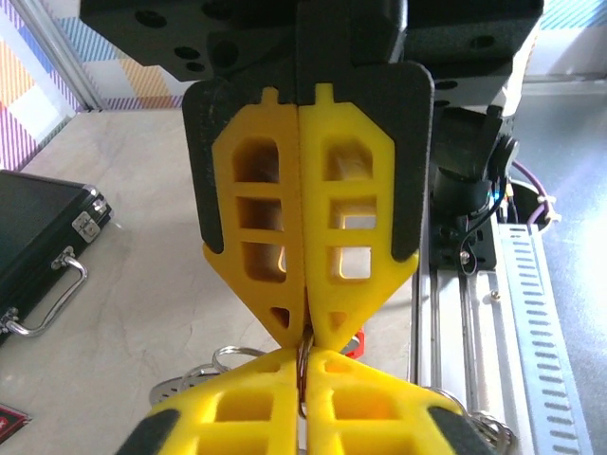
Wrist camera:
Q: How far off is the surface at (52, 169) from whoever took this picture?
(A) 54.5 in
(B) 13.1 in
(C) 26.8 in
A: (C) 26.8 in
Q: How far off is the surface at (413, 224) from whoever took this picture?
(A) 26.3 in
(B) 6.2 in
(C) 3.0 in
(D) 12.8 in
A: (C) 3.0 in
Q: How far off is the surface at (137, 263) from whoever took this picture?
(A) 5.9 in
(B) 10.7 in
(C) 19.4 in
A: (C) 19.4 in
